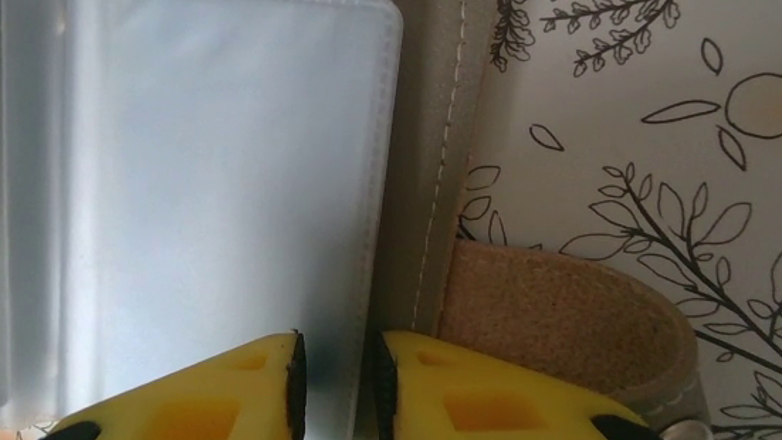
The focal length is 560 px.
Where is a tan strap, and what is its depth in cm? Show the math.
Location: (558, 324)
Opposite edges: (450, 271), (698, 375)
Size in pixels = sqrt((698 - 450)^2 + (375 - 271)^2) = 269 px
True size ≈ 3.8 cm
Depth = focal length * true size / size in pixels = 560 * 3.8 / 269 = 7.9 cm
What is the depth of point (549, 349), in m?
0.09
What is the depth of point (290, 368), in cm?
7.6
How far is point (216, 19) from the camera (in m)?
0.09
